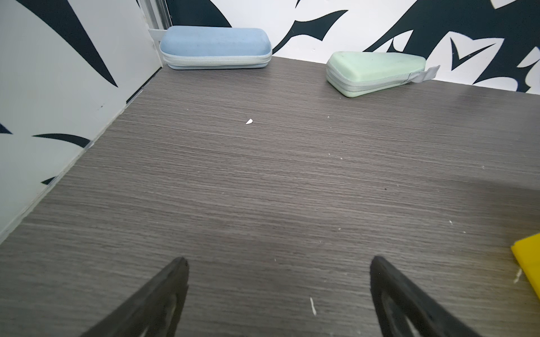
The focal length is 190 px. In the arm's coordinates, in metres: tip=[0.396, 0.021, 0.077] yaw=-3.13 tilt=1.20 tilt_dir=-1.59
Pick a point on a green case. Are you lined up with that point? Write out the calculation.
Green case: at (360, 73)
Spot straight below the gripper: (264, 297)
Error right in the image ≈ 0.141 m
Error up in the image ≈ 0.267 m
Image right, in the arm's axes = (cos(yaw), sin(yaw)) = (cos(-3.13), sin(-3.13)) = (-1.000, -0.012)
Image up, in the arm's axes = (-sin(yaw), cos(yaw)) = (0.012, -1.000)
Move = error right * image right + error up * image up = 0.141 * (-1.000, -0.012) + 0.267 * (0.012, -1.000) = (-0.138, -0.269) m
Goal = tip + move = (0.396, 0.021) + (-0.138, -0.269) = (0.258, -0.248) m
Length of the move = sqrt((-0.138)^2 + (-0.269)^2) = 0.302 m
Lined up (within 0.02 m)? 0.302 >= 0.02, so no
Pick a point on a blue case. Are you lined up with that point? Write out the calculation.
Blue case: at (192, 47)
Spot straight below the gripper: (264, 297)
Error right in the image ≈ -0.129 m
Error up in the image ≈ 0.322 m
Image right, in the arm's axes = (cos(yaw), sin(yaw)) = (cos(-3.13), sin(-3.13)) = (-1.000, -0.012)
Image up, in the arm's axes = (-sin(yaw), cos(yaw)) = (0.012, -1.000)
Move = error right * image right + error up * image up = -0.129 * (-1.000, -0.012) + 0.322 * (0.012, -1.000) = (0.133, -0.320) m
Goal = tip + move = (0.396, 0.021) + (0.133, -0.320) = (0.529, -0.299) m
Length of the move = sqrt(0.133^2 + (-0.320)^2) = 0.347 m
Lined up (within 0.02 m)? 0.347 >= 0.02, so no
